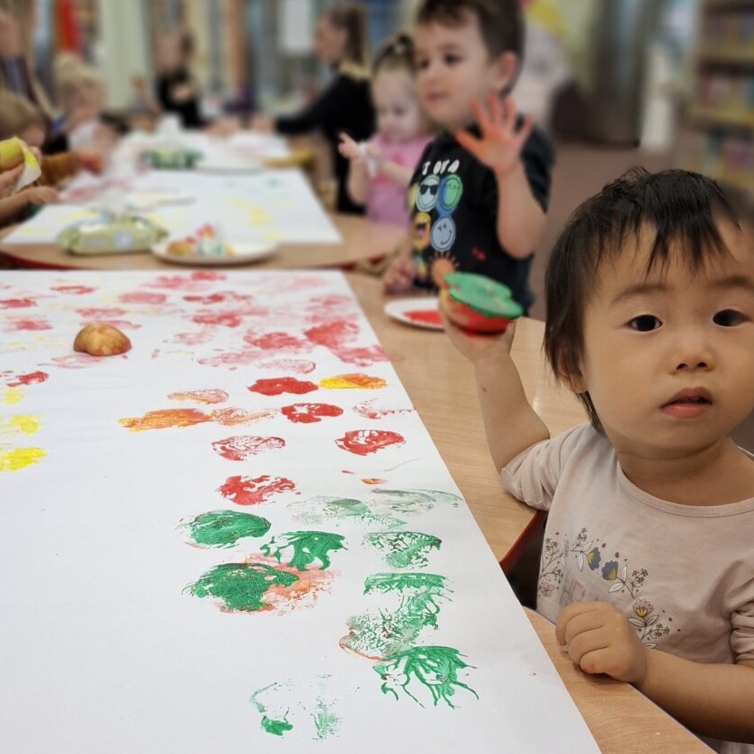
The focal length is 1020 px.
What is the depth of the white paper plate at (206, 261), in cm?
189.4
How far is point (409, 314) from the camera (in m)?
1.548
